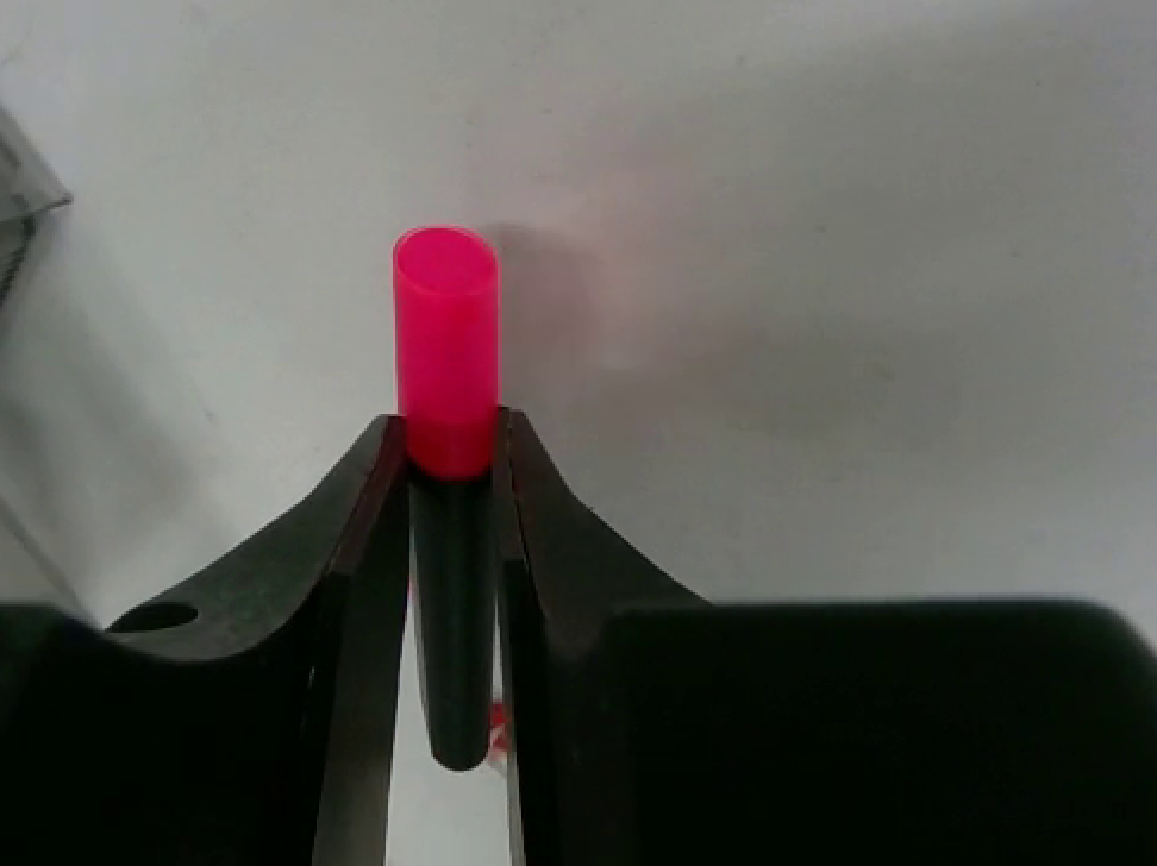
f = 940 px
(1) How much is the width of the pink-capped marker near [448, 329]? Roughly is fine.
Solution: My estimate is 15mm.
(2) Compute the real length of the pink-capped marker near [448, 329]. Roughly is fine.
Solution: Maybe 39mm.
